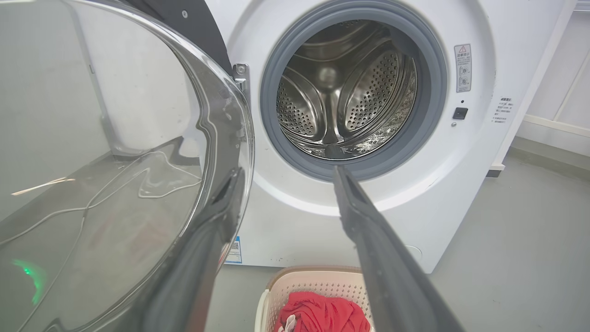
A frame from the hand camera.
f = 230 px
### I want to know how far the spot at pixel (428, 136) is from the spot at pixel (355, 32). Give it in meters. Answer in JSON.
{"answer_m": 0.431}

### What's the range from the camera to the spot at pixel (244, 12)? Give it in meters. Answer in JSON.
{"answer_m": 0.352}

### Measure the straight-line distance from the spot at pixel (274, 253) to the spot at pixel (445, 273). Give it in meters. Answer in JSON.
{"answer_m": 0.525}

### distance the spot at pixel (244, 12) and the spot at pixel (481, 262)
Give it in meters. Answer in JSON.
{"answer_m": 0.953}

### If I'm looking through this camera, how far away is the spot at pixel (355, 32)? Give it in meters. Answer in JSON.
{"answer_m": 0.691}

